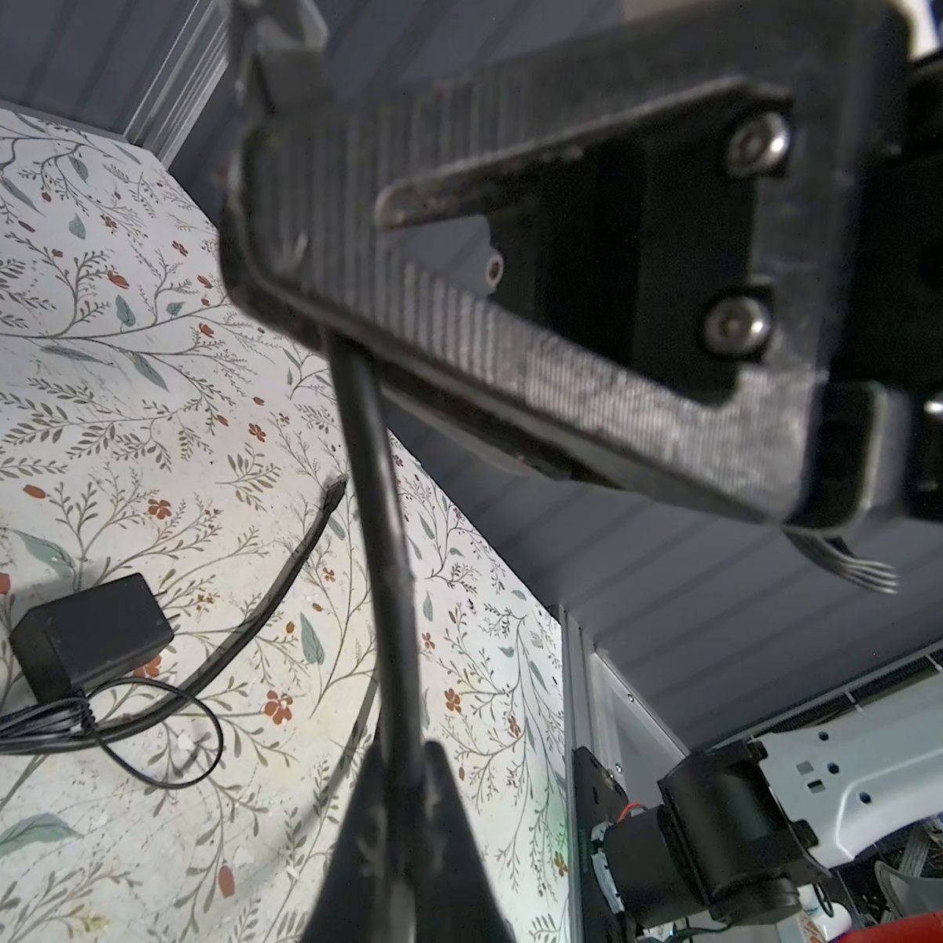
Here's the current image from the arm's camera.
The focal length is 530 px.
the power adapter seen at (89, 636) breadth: 3.6 cm.
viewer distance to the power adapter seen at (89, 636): 21.4 cm.
